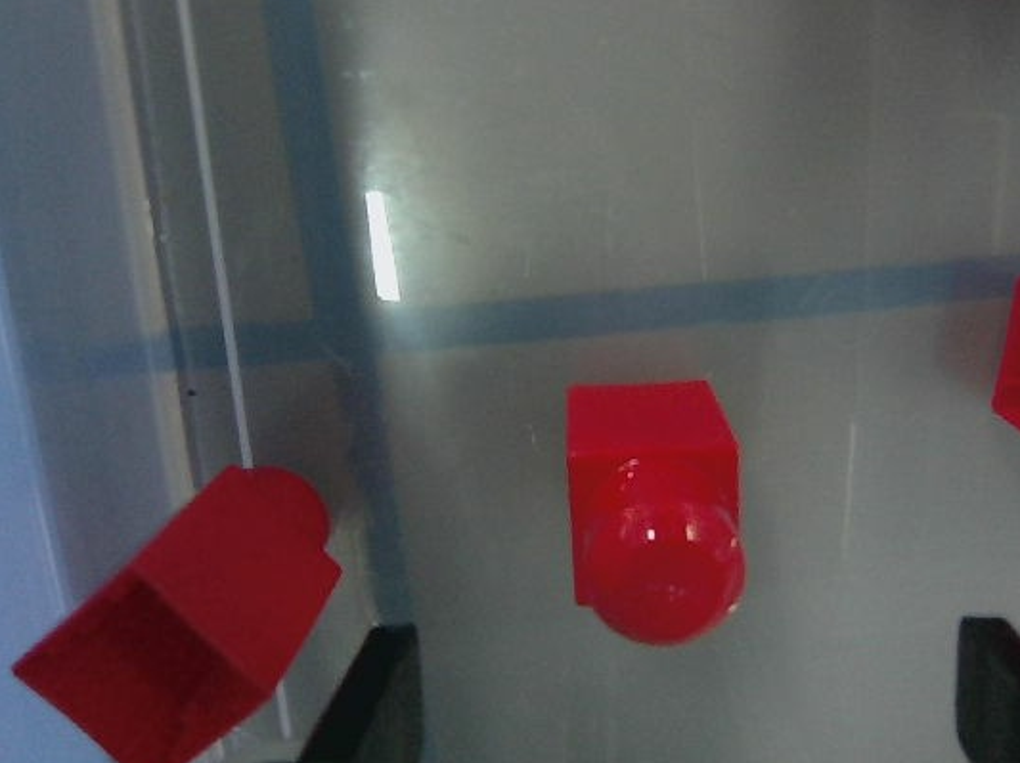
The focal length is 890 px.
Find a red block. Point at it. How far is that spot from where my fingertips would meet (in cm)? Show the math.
Where the fingertips would meet: pixel (682, 641), depth ≈ 16.0 cm
Red block: pixel (169, 691), depth ≈ 15.2 cm
Ahead = object depth − fingertip depth = 15.2 − 16.0 = -0.8 cm
Right of the fingertips ≈ -8.9 cm
Down from the fingertips ≈ 0.6 cm
Total distance = √(ahead² + right² + down²) = √((-0.8)² + (-8.9)² + 0.6²) = 9.0 cm
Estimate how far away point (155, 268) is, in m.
0.19
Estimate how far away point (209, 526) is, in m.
0.16
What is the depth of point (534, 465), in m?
0.20
